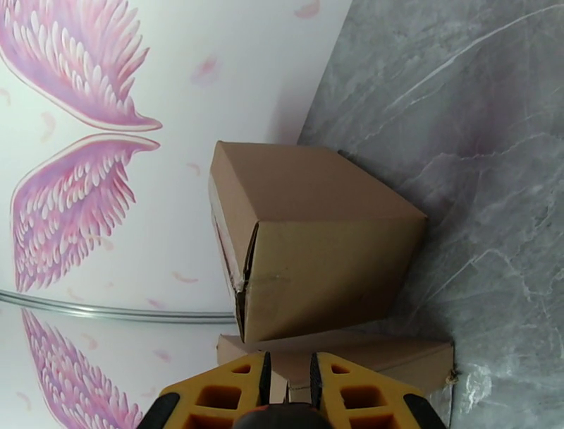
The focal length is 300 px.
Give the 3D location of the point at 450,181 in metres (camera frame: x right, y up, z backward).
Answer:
(0.148, 0.030, -0.245)

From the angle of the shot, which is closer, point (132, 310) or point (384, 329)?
point (384, 329)

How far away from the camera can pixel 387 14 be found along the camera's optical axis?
1.056ft

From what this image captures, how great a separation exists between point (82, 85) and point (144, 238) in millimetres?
387

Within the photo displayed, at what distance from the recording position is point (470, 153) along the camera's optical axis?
222 millimetres

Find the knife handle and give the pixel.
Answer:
(286,417)

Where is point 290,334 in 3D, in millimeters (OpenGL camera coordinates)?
(1, -111, -262)

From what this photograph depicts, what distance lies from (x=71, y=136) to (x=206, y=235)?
15.36 inches

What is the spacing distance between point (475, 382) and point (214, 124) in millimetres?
539

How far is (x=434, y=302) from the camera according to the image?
24.9cm

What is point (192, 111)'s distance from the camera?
48.5 cm

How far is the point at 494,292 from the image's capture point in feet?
0.620

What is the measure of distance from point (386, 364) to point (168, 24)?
0.518 meters

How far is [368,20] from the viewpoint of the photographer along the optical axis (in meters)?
0.363

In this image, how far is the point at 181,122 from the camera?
49.3 cm

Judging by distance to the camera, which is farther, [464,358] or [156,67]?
[156,67]

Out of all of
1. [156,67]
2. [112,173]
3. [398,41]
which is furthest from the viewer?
[112,173]

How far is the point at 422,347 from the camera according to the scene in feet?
0.698
